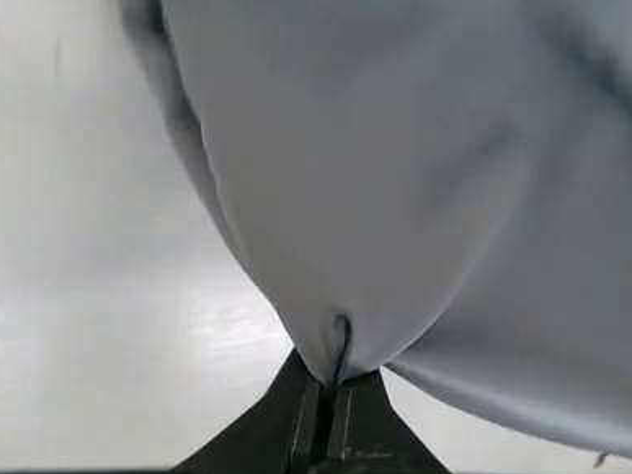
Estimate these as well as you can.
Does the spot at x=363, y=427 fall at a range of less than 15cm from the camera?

yes

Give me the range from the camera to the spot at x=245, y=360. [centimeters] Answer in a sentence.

Along the camera's viewing axis, the spot at x=245, y=360 is 35.4cm out.

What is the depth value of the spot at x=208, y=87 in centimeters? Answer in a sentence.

The range from the camera to the spot at x=208, y=87 is 26.1cm.

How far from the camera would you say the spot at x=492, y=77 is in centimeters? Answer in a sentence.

Along the camera's viewing axis, the spot at x=492, y=77 is 32.6cm out.

